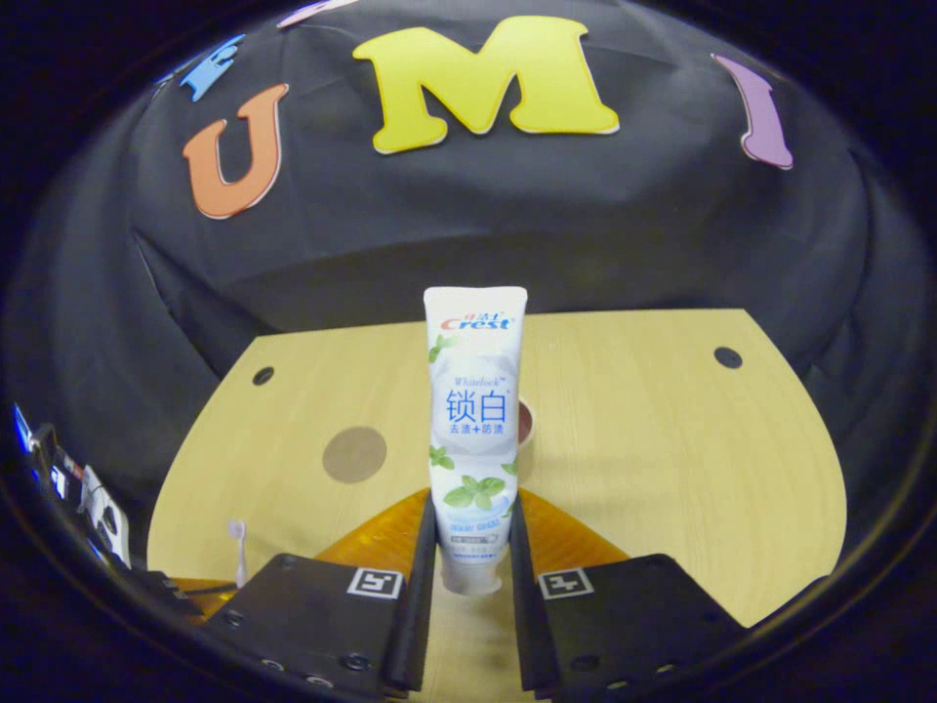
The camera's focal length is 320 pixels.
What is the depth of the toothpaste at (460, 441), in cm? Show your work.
Physical size ≈ 3.1 cm
Opposite edges: (429, 441), (516, 441)
Size in pixels = 516 - 429 = 87 px
Distance from the camera = focal length × physical size / size in pixels = 320 × 3.1 / 87 = 11.4 cm
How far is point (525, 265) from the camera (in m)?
0.41
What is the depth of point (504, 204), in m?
0.35
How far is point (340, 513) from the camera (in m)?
0.26
